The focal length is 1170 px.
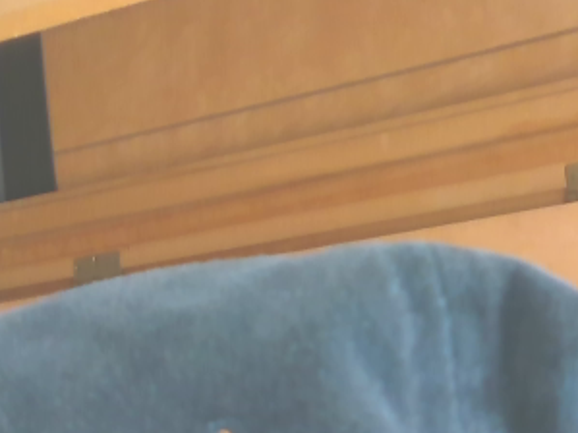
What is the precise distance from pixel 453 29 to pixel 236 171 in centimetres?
37.5

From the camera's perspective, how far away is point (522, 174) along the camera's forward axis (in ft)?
4.959

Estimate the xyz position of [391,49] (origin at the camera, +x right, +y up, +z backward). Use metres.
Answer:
(0.142, 0.231, -1.637)

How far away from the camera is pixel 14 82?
1984 millimetres

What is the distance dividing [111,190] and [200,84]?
0.213 m

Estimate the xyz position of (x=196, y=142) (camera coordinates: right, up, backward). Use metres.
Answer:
(-0.137, 0.110, -1.776)

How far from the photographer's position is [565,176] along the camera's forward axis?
148.4cm

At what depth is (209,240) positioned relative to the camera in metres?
1.733

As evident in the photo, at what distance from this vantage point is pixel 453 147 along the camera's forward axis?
1568 mm

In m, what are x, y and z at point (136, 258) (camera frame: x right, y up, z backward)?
(-0.227, -0.063, -1.782)

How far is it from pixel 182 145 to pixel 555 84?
0.577 m

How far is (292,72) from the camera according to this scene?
1.710 m

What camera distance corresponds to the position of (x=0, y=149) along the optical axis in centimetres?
198.0

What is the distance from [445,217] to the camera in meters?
1.555

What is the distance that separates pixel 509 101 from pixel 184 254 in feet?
1.744

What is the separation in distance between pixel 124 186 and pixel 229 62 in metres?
0.247

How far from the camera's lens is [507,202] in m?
1.516

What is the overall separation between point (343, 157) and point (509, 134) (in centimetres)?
24.4
